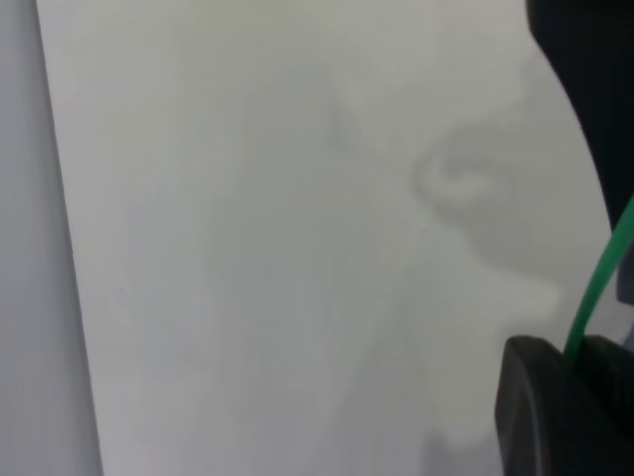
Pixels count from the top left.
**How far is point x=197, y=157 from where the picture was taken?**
Approximately 352 mm

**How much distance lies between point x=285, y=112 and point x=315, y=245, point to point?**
Approximately 73 mm

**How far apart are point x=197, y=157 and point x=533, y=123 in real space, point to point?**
Approximately 187 mm

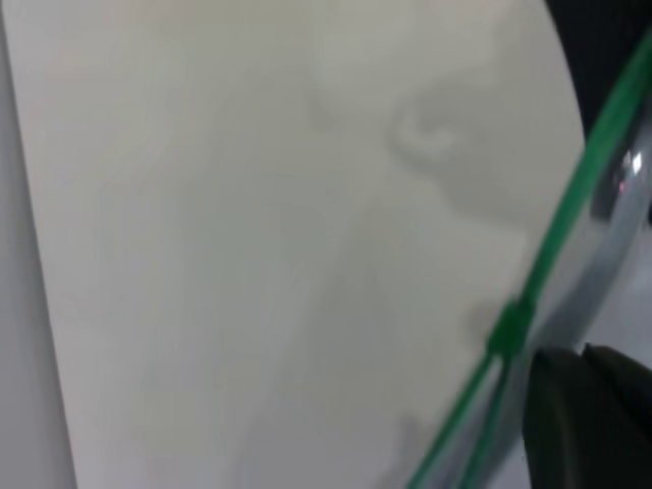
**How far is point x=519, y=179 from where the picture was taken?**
Approximately 269 mm

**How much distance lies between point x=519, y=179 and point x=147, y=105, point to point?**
Approximately 215 mm

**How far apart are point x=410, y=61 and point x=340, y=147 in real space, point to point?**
Approximately 51 mm

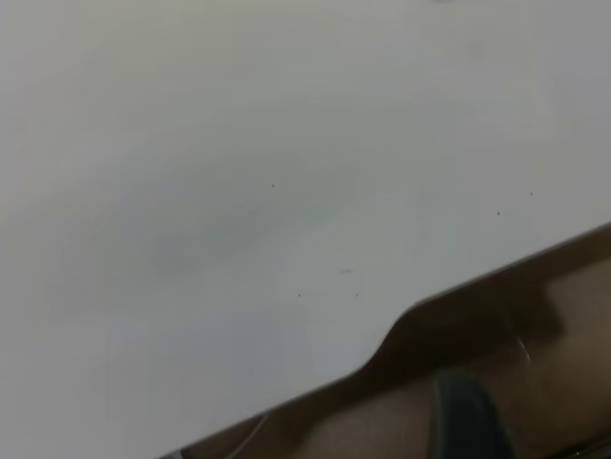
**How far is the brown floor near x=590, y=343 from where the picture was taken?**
Approximately 1217 mm

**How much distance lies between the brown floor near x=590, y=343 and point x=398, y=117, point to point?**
Approximately 883 mm

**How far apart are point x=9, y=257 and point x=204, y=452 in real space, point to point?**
Approximately 775 mm

